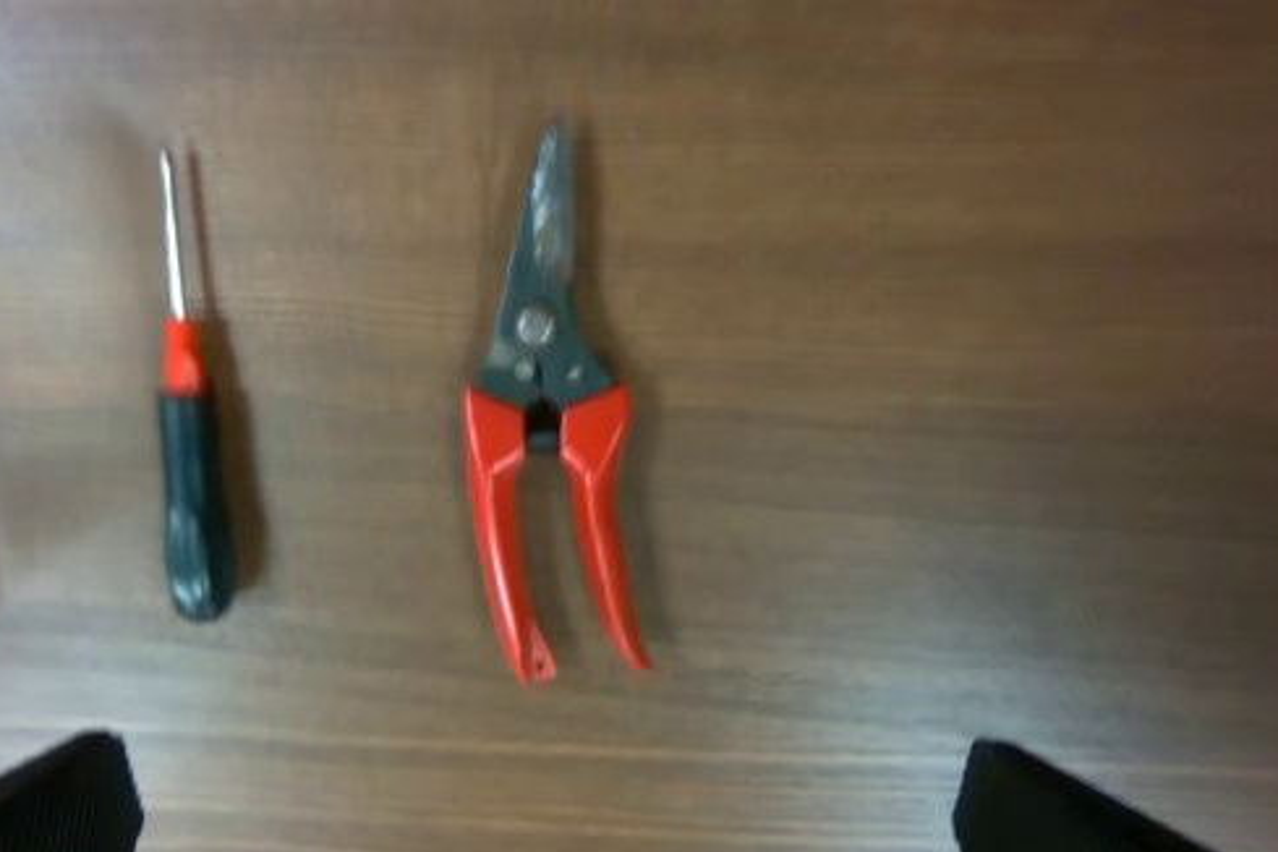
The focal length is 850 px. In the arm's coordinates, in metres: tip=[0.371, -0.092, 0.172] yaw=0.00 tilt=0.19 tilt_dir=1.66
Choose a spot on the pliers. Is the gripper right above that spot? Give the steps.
Pliers: at (547, 403)
Going straight down, the gripper lands at: (561, 455)
Gap right in the picture ~ -0.004 m
Gap up in the picture ~ 0.015 m
Picture right, in the arm's axes = (cos(yaw), sin(yaw)) = (cos(0.00), sin(0.00)) = (1.000, 0.000)
Picture up, in the arm's axes = (-sin(yaw), cos(yaw)) = (0.000, 1.000)
Move = gap right * picture right + gap up * picture up = -0.004 * (1.000, 0.000) + 0.015 * (0.000, 1.000) = (-0.004, 0.015) m
Goal = tip + move = (0.371, -0.092) + (-0.004, 0.015) = (0.367, -0.077) m
Length of the move = sqrt((-0.004)**2 + 0.015**2) = 0.016 m
Lined up (within 0.02 m)? 0.016 < 0.02, so yes
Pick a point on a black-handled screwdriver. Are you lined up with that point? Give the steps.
Black-handled screwdriver: at (199, 550)
Going straight down, the gripper lands at: (561, 455)
Gap right in the picture ~ -0.114 m
Gap up in the picture ~ -0.032 m
Picture right, in the arm's axes = (cos(yaw), sin(yaw)) = (cos(0.00), sin(0.00)) = (1.000, 0.000)
Picture up, in the arm's axes = (-sin(yaw), cos(yaw)) = (0.000, 1.000)
Move = gap right * picture right + gap up * picture up = -0.114 * (1.000, 0.000) + (-0.032) * (0.000, 1.000) = (-0.114, -0.032) m
Goal = tip + move = (0.371, -0.092) + (-0.114, -0.032) = (0.257, -0.124) m
Length of the move = sqrt((-0.114)**2 + (-0.032)**2) = 0.118 m
Lined up (within 0.02 m)? 0.118 >= 0.02, so no
